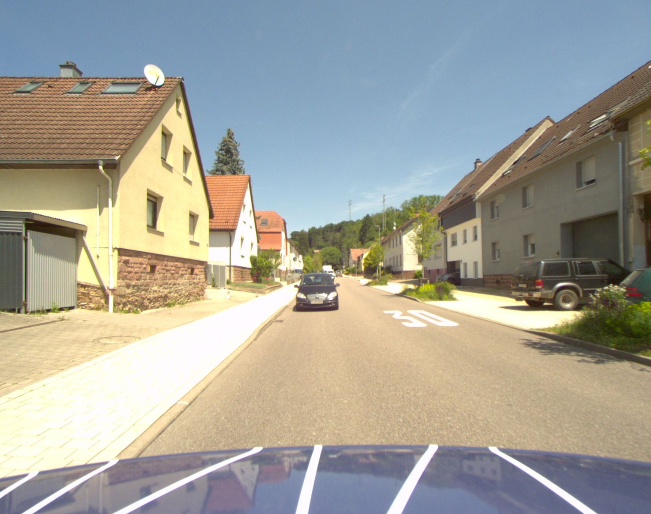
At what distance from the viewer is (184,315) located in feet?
38.6

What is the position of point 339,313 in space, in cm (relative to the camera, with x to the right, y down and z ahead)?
(54, 235, 1384)

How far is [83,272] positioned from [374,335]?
28.7 ft

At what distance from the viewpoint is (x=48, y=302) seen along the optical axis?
8.89m

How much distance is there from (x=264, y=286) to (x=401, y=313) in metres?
11.5

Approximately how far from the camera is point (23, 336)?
21.9ft

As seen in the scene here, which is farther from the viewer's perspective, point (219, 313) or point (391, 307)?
point (391, 307)

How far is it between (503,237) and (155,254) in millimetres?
20450

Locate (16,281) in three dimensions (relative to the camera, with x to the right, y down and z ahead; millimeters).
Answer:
(-7511, 599, 8075)

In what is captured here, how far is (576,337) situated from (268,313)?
965cm

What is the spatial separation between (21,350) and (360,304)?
13.5 m

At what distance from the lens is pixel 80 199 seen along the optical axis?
33.2 ft

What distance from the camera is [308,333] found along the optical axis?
9471 mm

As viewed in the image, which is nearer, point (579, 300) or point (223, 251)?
point (579, 300)

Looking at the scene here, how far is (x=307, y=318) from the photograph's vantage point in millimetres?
12612

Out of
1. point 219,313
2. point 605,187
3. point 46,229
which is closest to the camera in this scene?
point 46,229

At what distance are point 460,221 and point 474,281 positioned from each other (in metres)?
5.14

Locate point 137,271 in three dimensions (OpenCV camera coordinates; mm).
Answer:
(-6256, 516, 11165)

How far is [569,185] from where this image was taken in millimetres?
16573

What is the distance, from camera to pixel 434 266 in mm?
36156

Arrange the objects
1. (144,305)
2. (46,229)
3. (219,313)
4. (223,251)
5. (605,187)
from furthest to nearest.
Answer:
(223,251) > (605,187) > (219,313) > (144,305) > (46,229)

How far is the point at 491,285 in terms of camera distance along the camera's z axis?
2422 cm
